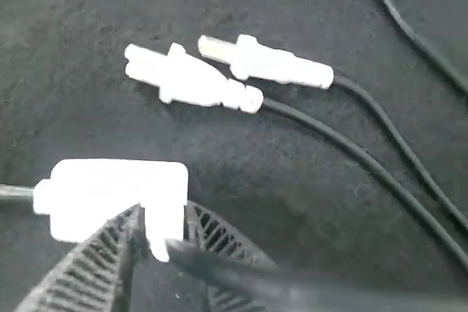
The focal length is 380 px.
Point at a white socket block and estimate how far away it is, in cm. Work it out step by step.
Location: (113, 191)
Opposite edges: (33, 201), (183, 212)
Size in pixels = √((183 − 33)² + (212 − 201)²) = 150 px
Real size ≈ 5.4 cm
Distance from the camera = focal length × real size ÷ size in pixels = 380 × 5.4 ÷ 150 = 13.7 cm
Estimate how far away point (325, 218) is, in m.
0.152
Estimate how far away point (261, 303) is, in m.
0.086
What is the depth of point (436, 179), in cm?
15.2
